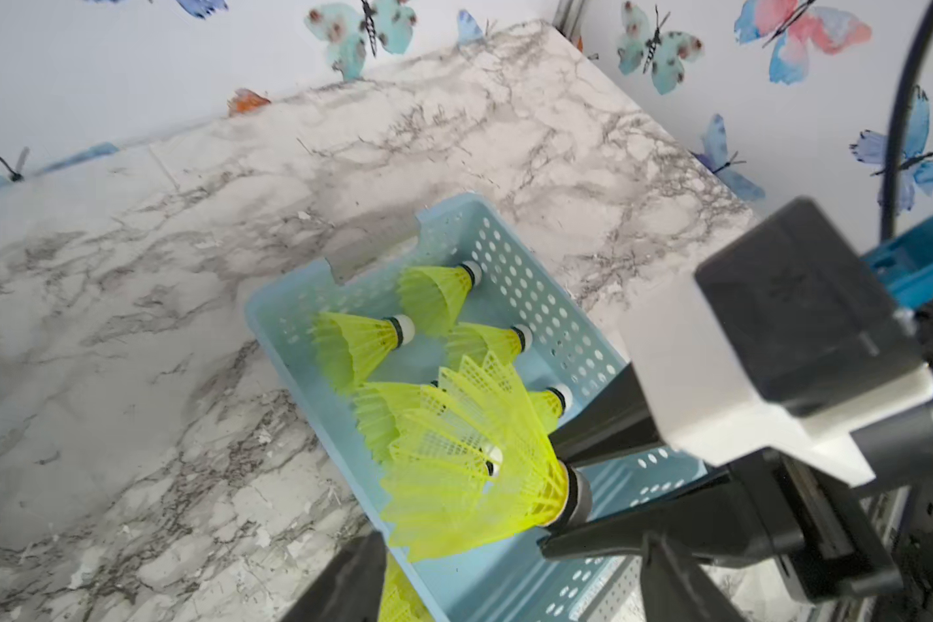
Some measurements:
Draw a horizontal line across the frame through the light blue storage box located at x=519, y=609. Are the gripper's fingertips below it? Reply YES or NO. NO
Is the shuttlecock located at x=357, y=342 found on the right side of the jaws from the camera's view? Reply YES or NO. NO
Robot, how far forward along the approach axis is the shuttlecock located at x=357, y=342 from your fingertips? 22.5 centimetres
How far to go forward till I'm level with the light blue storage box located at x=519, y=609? 13.3 centimetres
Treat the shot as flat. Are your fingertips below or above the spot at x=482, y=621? above
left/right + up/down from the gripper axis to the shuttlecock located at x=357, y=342 left by 11.5 centimetres, then down by 8.7 centimetres
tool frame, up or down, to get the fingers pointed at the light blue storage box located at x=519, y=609 down
